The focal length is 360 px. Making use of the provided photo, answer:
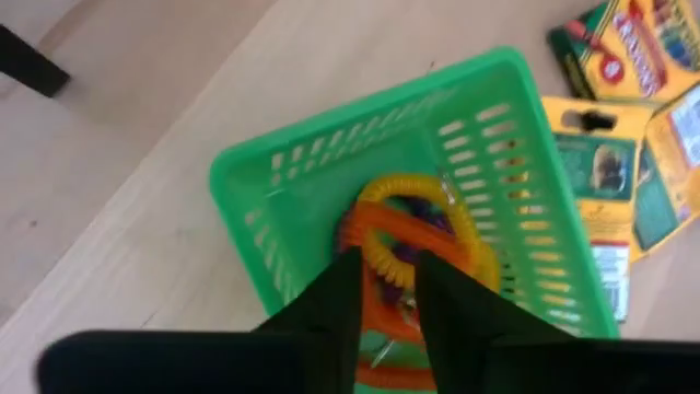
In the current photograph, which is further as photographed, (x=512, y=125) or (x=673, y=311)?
(x=673, y=311)

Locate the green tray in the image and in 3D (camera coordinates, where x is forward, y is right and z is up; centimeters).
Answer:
(275, 186), at (16.1, -3.5, 0.7)

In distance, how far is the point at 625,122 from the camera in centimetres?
20.4

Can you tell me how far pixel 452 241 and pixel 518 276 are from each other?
0.042m

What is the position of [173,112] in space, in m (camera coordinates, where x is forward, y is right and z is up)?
(0.157, -0.080, 0.040)

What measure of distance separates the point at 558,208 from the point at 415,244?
0.059 metres

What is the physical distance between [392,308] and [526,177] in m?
0.079

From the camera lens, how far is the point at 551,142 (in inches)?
5.15

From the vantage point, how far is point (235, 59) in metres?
0.166

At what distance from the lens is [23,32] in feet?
0.465

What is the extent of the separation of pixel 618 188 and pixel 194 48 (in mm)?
236

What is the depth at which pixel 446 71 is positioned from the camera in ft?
0.392

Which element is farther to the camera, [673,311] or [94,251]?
[673,311]

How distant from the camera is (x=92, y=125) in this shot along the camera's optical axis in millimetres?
148

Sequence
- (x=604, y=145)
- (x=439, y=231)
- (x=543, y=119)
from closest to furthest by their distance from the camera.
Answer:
(x=543, y=119)
(x=439, y=231)
(x=604, y=145)

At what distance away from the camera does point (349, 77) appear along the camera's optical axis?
7.19 inches

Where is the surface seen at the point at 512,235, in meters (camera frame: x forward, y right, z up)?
(0.164, 0.074, -0.016)

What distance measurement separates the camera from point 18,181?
0.458 feet
